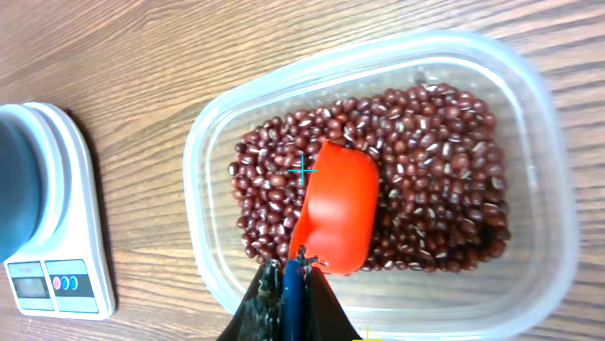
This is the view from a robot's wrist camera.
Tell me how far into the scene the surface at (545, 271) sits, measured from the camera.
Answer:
4.0 in
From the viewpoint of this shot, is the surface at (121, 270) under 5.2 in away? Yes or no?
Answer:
no
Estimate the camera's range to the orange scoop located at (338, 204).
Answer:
5.3 in
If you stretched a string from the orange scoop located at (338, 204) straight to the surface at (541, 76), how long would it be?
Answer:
4.9 in
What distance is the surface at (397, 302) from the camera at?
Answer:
7.4 in
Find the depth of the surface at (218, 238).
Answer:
6.8 in
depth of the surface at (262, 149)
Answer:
6.7 in
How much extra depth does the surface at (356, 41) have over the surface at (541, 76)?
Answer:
1.5 in
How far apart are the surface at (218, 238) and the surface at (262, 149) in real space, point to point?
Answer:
2.2 in
